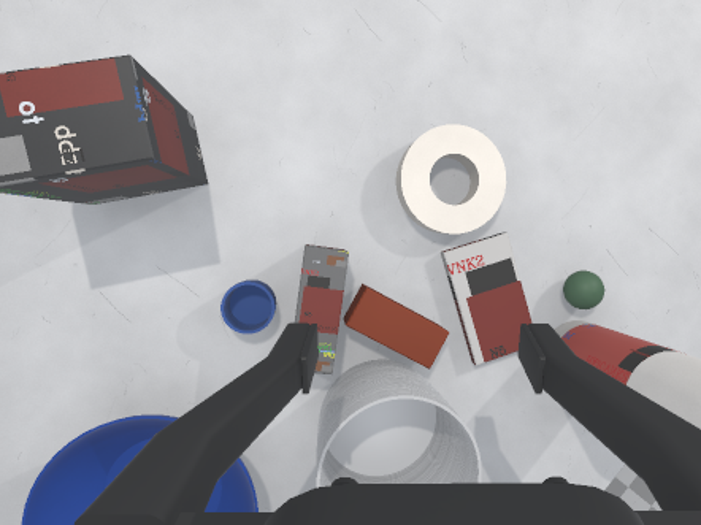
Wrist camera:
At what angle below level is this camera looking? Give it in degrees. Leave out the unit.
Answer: 85
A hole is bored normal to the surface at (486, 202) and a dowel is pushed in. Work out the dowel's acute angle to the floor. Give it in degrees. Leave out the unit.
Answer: 90
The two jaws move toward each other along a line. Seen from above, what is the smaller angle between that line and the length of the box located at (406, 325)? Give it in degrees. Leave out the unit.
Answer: 29
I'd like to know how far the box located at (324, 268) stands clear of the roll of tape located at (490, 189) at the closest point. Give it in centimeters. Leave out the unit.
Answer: 5
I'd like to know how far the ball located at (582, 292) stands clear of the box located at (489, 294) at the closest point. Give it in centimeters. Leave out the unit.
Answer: 3
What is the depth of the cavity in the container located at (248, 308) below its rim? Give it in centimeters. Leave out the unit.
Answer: 2
